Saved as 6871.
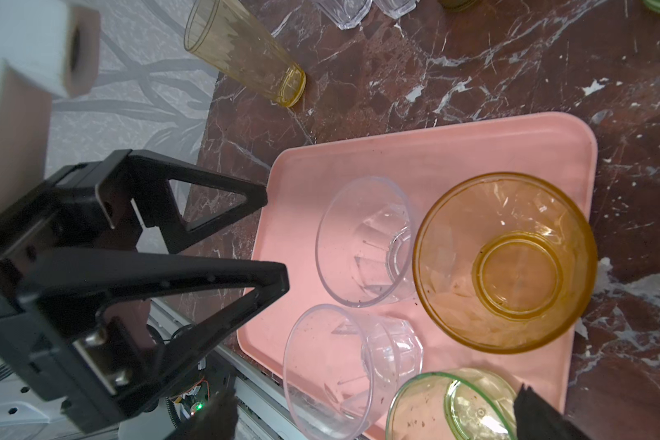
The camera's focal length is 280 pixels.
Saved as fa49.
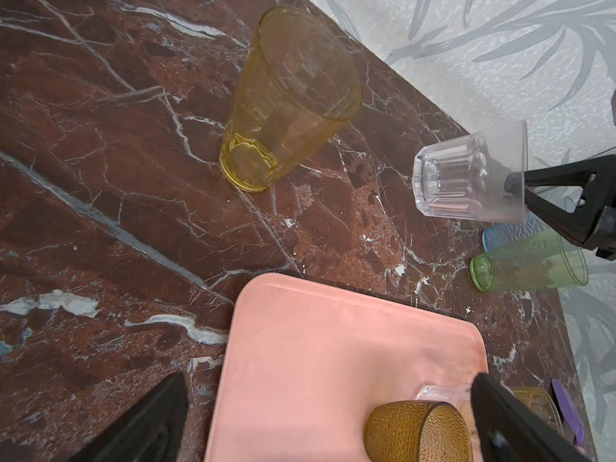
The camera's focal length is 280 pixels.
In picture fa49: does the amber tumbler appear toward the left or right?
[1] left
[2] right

[2]

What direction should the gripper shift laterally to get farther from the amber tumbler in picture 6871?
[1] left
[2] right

[2]

